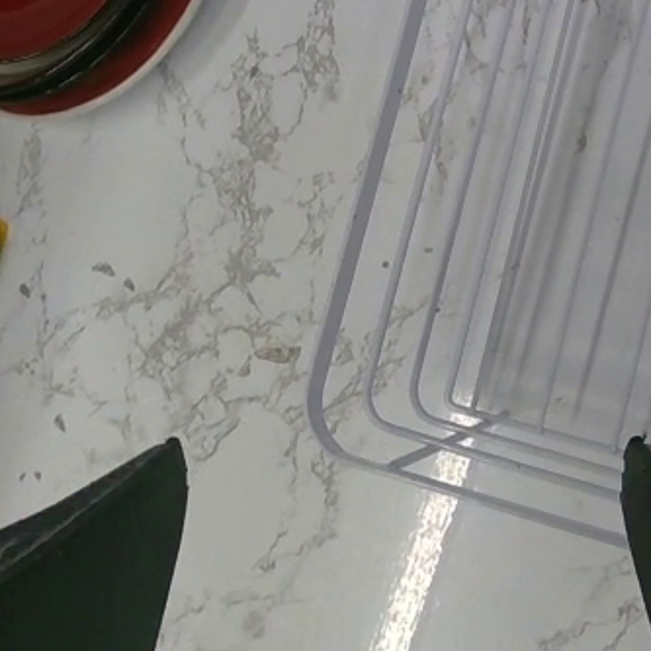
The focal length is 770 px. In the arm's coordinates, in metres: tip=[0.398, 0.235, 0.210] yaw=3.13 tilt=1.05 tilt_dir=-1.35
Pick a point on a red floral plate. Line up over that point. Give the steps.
Red floral plate: pixel (153, 34)
Going straight down, the gripper lands at: (572, 466)
Offset right in the picture: about -0.204 m
Offset up in the picture: about 0.224 m
Picture right, in the arm's axes = (cos(yaw), sin(yaw)) = (cos(3.13), sin(3.13)) = (-1.000, 0.012)
Picture up, in the arm's axes = (-sin(yaw), cos(yaw)) = (-0.012, -1.000)
Move = offset right * picture right + offset up * picture up = -0.204 * (-1.000, 0.012) + 0.224 * (-0.012, -1.000) = (0.201, -0.226) m
New position = tip + move = (0.398, 0.235) + (0.201, -0.226) = (0.599, 0.009) m
Distance to move = sqrt(0.201^2 + (-0.226)^2) = 0.302 m
Lined up to begin with (within 0.02 m)? 0.302 >= 0.02, so no
